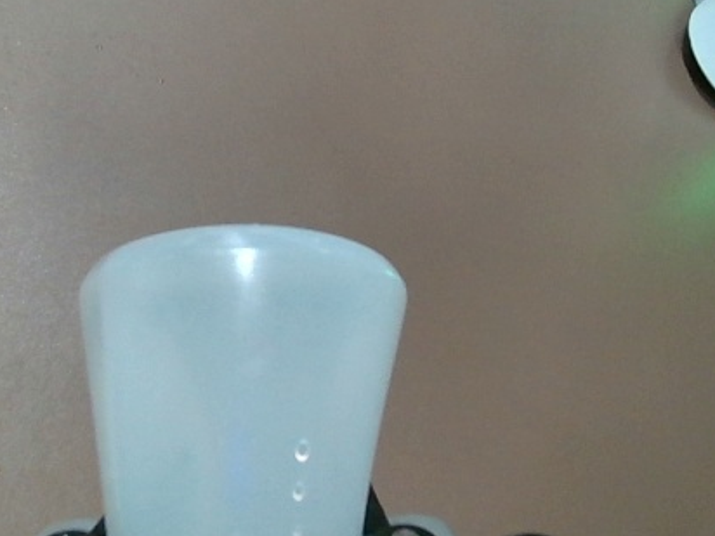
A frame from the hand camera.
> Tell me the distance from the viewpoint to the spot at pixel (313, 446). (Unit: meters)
approximately 0.116 meters
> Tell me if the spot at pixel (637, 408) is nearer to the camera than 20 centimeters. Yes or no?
no
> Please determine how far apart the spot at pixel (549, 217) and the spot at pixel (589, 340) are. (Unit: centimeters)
approximately 8.2 centimeters
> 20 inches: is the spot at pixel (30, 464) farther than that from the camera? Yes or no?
no
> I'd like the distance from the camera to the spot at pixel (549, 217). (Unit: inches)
approximately 17.4 inches
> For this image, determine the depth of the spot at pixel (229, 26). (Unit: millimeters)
approximately 412 millimeters
